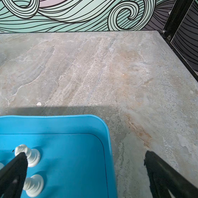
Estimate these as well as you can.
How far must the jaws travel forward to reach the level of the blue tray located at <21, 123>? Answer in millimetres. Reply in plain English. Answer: The approach depth from the fingertips to the blue tray located at <21, 123> is about 49mm.
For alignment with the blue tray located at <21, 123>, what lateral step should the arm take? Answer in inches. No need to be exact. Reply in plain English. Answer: The left-right offset of the blue tray located at <21, 123> with respect to the end effector is 3in left.
